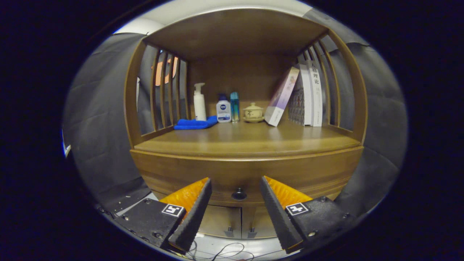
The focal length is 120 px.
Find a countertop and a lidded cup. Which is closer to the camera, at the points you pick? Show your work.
Countertop: at (250, 139), depth ≈ 24.1 cm
Lidded cup: at (253, 111), depth ≈ 42.2 cm
Depths: 24.1 < 42.2
Closer to the camera: countertop
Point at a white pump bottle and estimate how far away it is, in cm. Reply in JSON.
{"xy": [199, 101], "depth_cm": 43.9}
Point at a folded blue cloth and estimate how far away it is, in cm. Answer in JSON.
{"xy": [195, 124], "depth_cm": 38.7}
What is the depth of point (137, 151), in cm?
19.5
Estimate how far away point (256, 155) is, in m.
0.17
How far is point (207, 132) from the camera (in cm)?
32.5
